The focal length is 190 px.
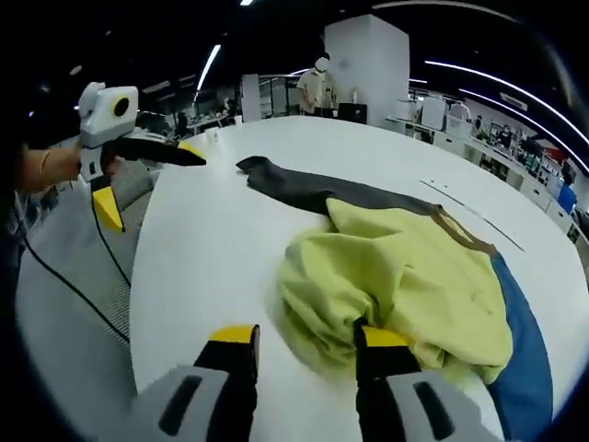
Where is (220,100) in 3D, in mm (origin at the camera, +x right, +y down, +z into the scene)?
(-2494, -4070, 4356)

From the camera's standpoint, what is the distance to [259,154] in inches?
21.18

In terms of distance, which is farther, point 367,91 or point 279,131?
point 367,91

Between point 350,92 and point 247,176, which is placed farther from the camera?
point 350,92

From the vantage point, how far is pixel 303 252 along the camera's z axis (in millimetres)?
141

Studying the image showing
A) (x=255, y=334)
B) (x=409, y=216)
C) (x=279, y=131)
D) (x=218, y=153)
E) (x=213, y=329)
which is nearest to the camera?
(x=255, y=334)

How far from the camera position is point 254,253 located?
8.52 inches

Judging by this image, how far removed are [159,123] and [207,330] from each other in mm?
6303

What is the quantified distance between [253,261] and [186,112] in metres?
6.210

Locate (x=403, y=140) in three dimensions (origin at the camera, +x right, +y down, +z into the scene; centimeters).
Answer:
(47.9, -46.5, 76.4)

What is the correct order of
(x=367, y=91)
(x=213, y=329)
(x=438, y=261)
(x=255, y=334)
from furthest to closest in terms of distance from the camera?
(x=367, y=91), (x=438, y=261), (x=213, y=329), (x=255, y=334)

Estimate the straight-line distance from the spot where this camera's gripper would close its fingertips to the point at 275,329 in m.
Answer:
0.045

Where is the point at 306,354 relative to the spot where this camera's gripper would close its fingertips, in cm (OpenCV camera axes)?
(-0.9, 3.4, 0.1)

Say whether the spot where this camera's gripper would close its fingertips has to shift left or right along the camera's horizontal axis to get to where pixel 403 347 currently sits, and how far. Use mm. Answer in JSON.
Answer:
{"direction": "right", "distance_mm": 37}

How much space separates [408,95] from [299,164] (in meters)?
3.182

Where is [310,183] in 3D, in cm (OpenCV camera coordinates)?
(1.2, -9.7, 34.4)

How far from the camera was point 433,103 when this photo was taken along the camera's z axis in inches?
55.55

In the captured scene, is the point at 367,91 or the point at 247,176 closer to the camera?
the point at 247,176

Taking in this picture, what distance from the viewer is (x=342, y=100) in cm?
222.8

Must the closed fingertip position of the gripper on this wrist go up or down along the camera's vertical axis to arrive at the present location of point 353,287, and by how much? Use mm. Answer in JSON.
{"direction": "up", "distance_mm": 23}

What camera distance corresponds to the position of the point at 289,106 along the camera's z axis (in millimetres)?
5146

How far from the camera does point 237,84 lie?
4308mm

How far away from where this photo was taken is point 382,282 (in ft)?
0.363

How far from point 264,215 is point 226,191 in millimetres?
124

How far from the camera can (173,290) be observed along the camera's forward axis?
173mm

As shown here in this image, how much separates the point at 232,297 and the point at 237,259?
5.2cm

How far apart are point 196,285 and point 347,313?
0.517 ft
